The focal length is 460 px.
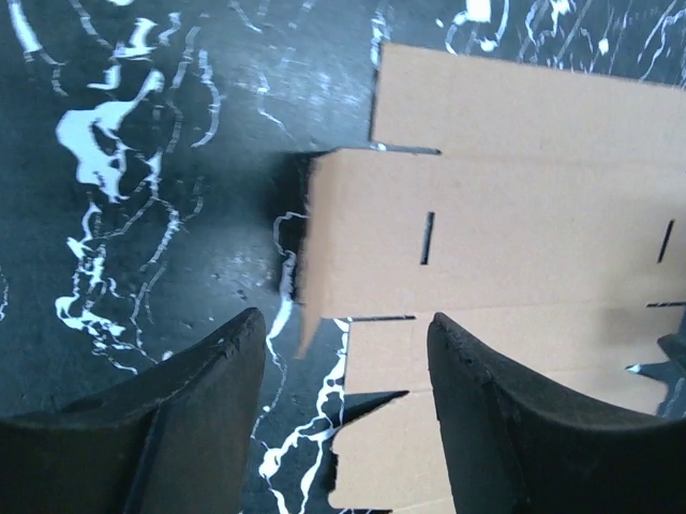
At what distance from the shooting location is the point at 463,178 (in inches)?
9.74

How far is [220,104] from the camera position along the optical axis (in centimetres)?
20.4

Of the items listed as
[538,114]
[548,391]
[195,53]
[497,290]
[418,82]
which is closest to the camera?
[548,391]

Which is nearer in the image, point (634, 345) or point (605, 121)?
point (605, 121)

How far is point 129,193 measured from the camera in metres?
0.20

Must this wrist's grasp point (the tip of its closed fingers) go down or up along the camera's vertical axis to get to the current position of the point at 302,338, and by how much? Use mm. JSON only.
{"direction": "down", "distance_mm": 25}

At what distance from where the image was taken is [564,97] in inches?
9.82

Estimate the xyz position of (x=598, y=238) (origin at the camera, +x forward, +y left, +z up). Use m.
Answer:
(0.286, -0.160, 0.012)

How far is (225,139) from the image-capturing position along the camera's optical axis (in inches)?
8.24

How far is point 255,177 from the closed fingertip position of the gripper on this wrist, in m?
0.10

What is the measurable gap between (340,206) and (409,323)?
0.08 m

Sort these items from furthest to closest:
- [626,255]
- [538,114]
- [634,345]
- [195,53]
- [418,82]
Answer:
1. [634,345]
2. [626,255]
3. [538,114]
4. [418,82]
5. [195,53]

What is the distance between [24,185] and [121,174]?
1.50 inches

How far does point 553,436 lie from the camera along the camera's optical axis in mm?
56

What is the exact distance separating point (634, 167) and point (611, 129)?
0.105 feet

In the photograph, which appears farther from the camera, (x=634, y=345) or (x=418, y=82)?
(x=634, y=345)

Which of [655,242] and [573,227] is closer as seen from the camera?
[573,227]

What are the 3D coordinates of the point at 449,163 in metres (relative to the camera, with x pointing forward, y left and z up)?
(0.243, -0.056, 0.049)

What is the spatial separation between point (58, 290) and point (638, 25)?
12.80 inches

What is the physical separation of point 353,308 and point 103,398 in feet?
0.59

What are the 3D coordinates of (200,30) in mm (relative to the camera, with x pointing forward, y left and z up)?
(193, 59, 94)

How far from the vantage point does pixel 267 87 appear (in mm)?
207

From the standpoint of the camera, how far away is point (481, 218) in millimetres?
258

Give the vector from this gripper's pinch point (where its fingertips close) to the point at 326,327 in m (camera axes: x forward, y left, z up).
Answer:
(0.103, 0.009, -0.019)

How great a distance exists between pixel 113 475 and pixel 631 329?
0.35 meters

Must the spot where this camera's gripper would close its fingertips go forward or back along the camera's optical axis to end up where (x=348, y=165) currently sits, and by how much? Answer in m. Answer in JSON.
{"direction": "forward", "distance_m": 0.079}

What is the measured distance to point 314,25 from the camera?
0.671ft
